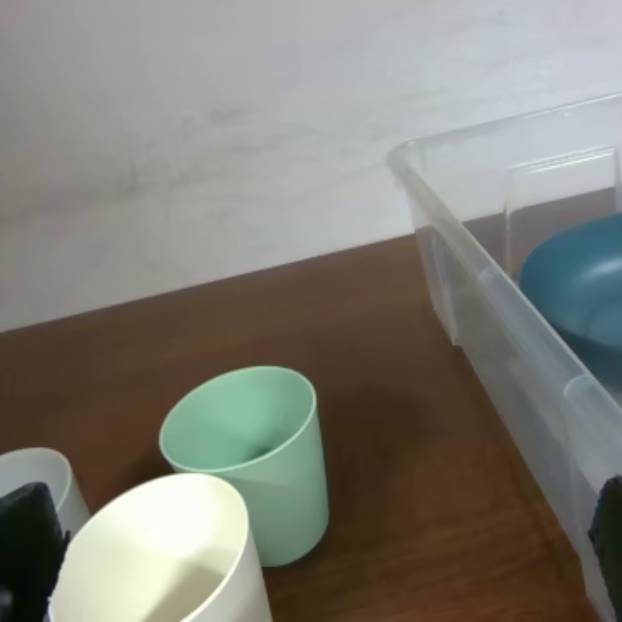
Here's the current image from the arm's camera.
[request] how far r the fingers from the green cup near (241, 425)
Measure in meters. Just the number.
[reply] 0.232
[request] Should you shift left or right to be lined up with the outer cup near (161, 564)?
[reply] left
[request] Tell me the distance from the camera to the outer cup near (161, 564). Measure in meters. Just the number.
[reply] 0.255
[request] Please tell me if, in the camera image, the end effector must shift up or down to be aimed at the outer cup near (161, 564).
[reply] down
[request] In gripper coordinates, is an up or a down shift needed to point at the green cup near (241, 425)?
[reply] down
